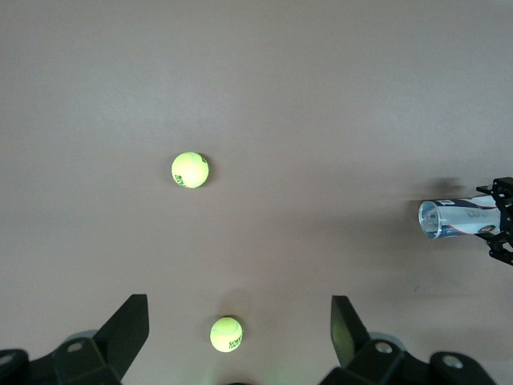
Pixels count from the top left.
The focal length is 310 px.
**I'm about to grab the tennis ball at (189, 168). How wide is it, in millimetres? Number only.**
67

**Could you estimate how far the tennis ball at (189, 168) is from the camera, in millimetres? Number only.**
564

